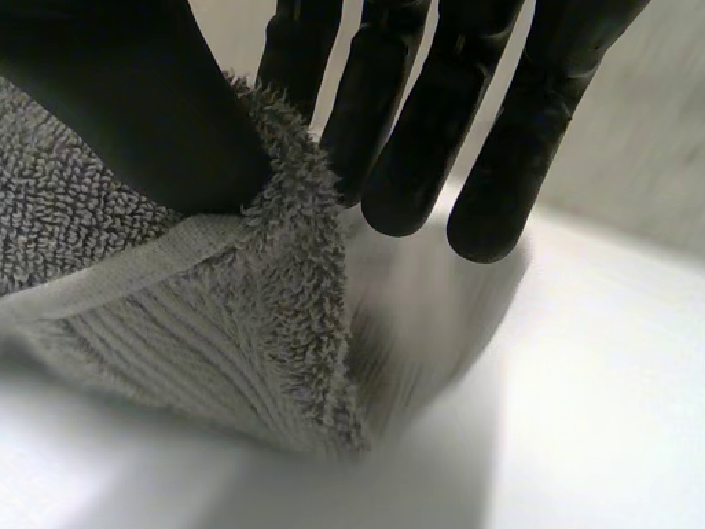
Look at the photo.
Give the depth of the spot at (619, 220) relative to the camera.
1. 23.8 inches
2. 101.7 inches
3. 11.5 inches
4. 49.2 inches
1
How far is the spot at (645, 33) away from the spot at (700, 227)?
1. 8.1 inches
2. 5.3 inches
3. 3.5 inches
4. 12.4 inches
1
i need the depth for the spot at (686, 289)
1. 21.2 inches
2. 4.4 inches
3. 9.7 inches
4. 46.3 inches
1
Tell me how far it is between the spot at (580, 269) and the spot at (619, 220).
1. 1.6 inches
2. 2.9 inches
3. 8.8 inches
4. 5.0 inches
4
